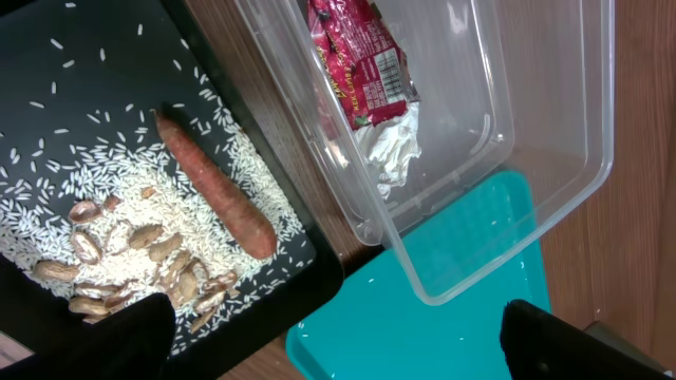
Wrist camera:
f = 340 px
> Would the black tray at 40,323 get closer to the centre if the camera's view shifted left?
yes
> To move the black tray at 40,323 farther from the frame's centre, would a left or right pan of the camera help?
right
